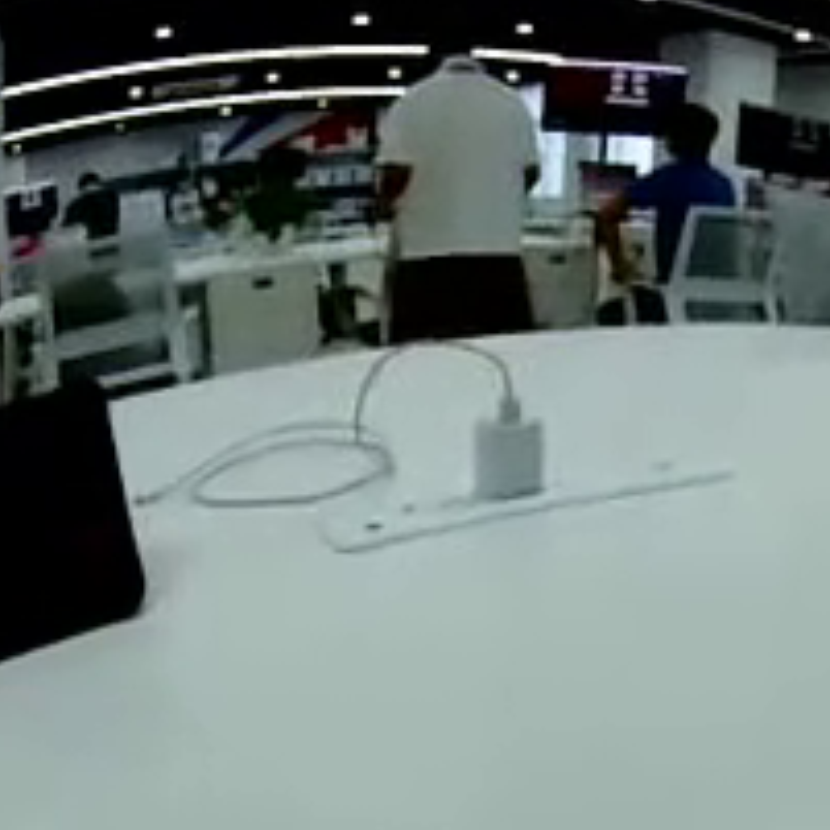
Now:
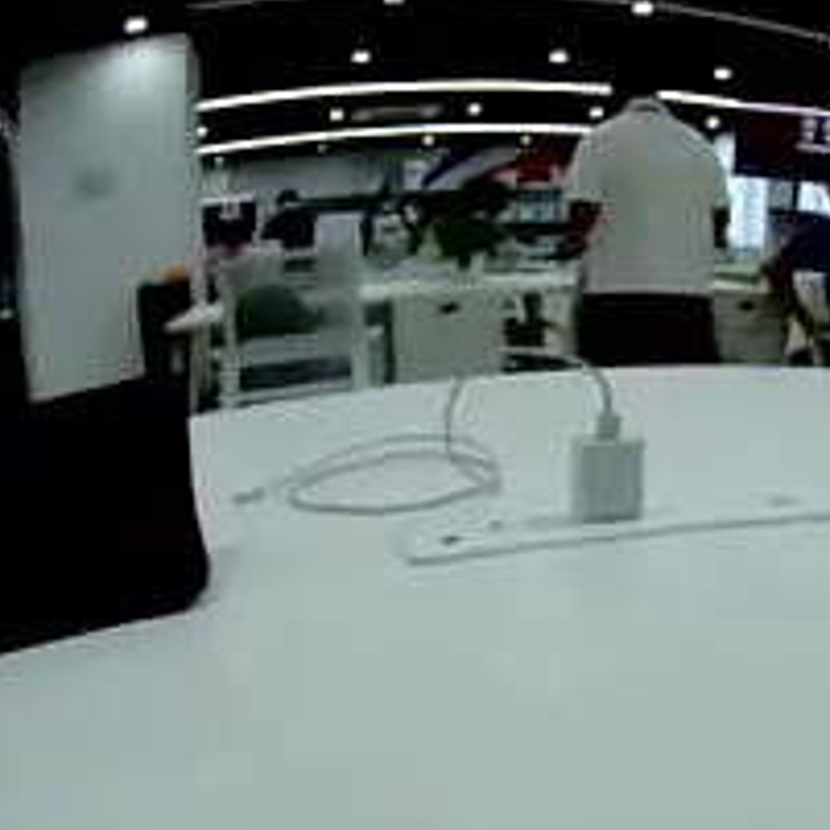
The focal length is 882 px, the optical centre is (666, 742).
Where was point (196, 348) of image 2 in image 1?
[6, 346]
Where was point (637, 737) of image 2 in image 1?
[604, 695]
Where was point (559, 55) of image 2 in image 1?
[361, 18]
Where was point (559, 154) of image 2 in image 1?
[356, 117]
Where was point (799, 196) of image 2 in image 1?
[607, 148]
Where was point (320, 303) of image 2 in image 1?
[132, 288]
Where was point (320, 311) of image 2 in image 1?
[133, 296]
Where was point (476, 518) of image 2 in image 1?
[386, 502]
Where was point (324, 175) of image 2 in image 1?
[121, 154]
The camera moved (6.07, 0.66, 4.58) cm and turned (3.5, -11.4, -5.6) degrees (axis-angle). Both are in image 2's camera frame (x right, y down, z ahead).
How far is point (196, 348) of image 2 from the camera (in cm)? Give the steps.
Match in image 1: (6, 346)
Lens distortion: too large to triangulate
Depth ≈ 281.9 cm
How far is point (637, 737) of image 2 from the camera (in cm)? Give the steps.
Match in image 1: (604, 695)
Lens distortion: small
Corrected for the turn = (604, 695) rotated by (-3.5, 11.4, 5.6) degrees = (782, 752)
Disparity in x = 782 - 637 = 145 px
Pixels from centre = 782 - 666 = 116 px
Depth = (focal length * move right - pixels from centre * move ahead) / disparity = (882 * 6.07 - 116 * 4.58) / 145 = (5353.74 - 531.28) / 145 = 4822.46 / 145 = 33.3 cm
